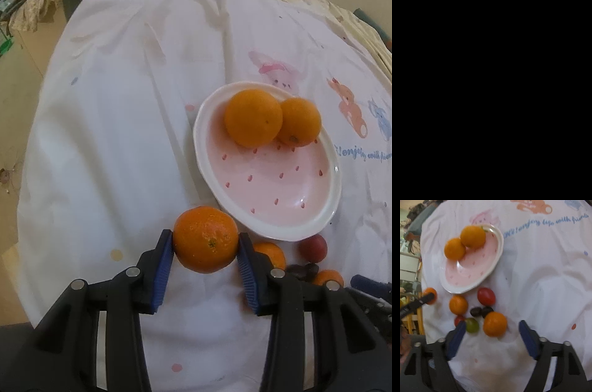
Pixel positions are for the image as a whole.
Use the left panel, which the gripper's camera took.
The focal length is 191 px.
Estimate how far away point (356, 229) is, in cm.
21.1
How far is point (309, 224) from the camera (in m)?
0.183
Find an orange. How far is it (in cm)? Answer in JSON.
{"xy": [205, 239], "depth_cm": 10.3}
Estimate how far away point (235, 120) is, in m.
0.178
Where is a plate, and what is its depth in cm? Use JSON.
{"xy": [324, 221], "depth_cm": 18.3}
